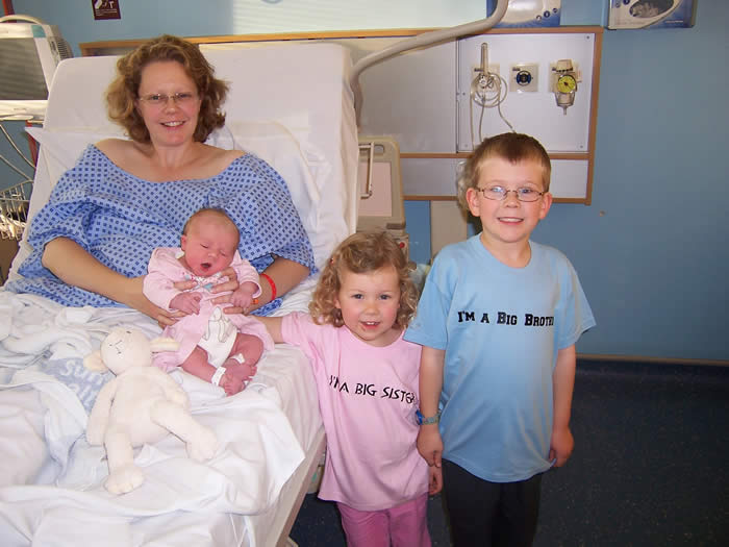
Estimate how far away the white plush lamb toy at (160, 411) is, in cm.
99.0
